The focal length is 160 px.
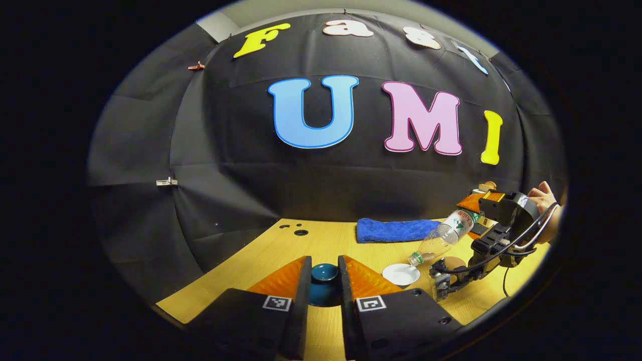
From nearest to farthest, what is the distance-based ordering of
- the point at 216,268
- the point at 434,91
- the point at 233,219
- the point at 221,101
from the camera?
the point at 216,268, the point at 434,91, the point at 221,101, the point at 233,219

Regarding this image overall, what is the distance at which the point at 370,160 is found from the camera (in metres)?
0.541

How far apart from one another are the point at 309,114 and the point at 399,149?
1.104 feet

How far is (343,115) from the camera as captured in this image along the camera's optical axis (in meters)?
0.492

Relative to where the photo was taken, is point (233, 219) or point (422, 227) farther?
point (233, 219)

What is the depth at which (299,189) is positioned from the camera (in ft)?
2.073

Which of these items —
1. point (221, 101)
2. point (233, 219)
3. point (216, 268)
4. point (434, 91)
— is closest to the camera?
point (216, 268)

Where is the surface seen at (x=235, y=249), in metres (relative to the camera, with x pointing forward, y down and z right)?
(0.596, 0.337, -0.399)

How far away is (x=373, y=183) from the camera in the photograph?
57.1cm

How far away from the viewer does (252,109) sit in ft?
1.701

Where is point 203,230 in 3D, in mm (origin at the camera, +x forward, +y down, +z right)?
(579, 248, -569)

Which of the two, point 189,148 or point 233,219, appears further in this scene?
point 233,219

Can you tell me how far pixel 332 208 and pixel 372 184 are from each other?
19.3cm

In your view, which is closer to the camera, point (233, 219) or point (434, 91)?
point (434, 91)

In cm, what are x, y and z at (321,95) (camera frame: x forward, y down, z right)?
(48.0, -34.5, -1.0)

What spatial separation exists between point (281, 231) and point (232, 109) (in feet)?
1.967

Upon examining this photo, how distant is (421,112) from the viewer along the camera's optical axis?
0.451 metres

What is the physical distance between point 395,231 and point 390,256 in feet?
0.545

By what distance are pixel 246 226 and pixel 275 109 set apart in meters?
0.605

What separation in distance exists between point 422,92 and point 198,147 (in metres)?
0.946

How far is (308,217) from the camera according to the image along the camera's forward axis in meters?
0.690

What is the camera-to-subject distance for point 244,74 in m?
0.471

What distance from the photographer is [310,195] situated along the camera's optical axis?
63.6cm
